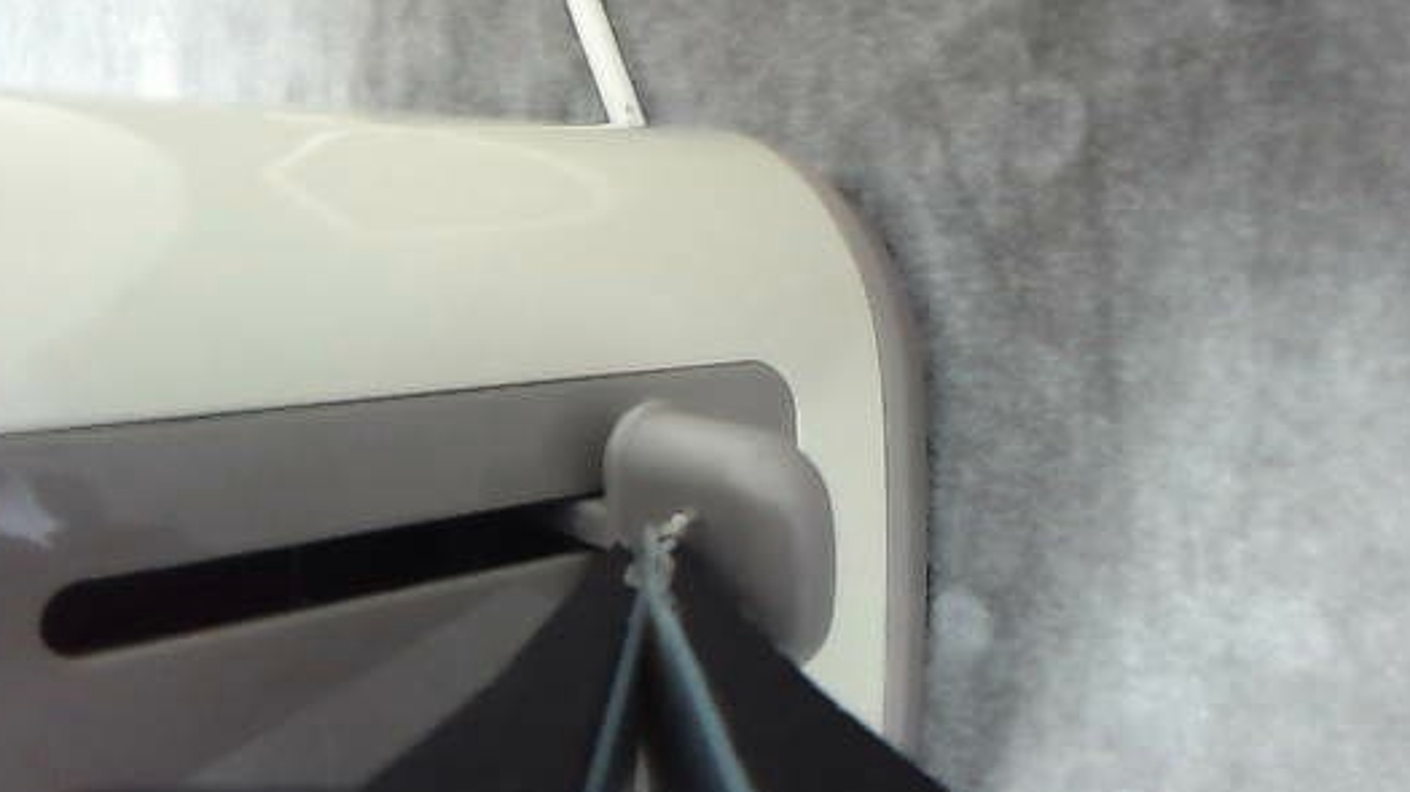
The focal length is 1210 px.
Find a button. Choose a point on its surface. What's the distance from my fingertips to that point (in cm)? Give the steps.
Where the fingertips would meet: pixel (669, 567), depth: about 13.4 cm
Button: pixel (718, 484), depth: about 13.5 cm
Ahead = object depth - fingertip depth = 13.5 - 13.4 = 0.1 cm
Right of the fingertips: about 0.5 cm
Down from the fingertips: about -0.9 cm
Distance = sqrt(ahead^2 + right^2 + down^2) = sqrt(0.1^2 + 0.5^2 + (-0.9)^2) = 1.0 cm
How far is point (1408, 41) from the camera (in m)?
0.142
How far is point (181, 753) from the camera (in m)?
0.113
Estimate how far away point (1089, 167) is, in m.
0.173
